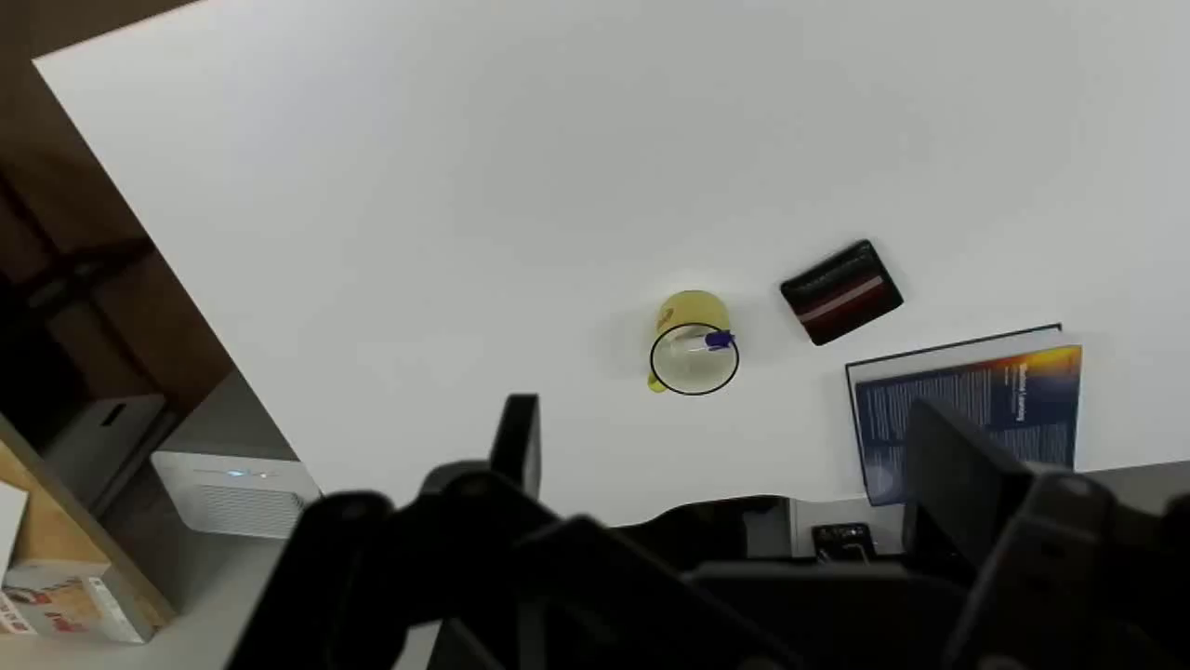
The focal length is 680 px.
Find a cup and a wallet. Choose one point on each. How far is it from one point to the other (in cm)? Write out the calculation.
Cup: at (692, 355), depth ~ 75.7 cm
Wallet: at (840, 294), depth ~ 75.2 cm
Difference across the image ~ 17.6 cm
Depth difference = 75.7 - 75.2 = 0.5 cm
Distance = sqrt(difference across the image**2 + depth difference**2) = sqrt(17.6**2 + 0.5**2) = 17.6 cm
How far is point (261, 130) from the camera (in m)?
0.738
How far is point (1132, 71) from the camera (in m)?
0.625
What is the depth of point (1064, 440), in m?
0.840
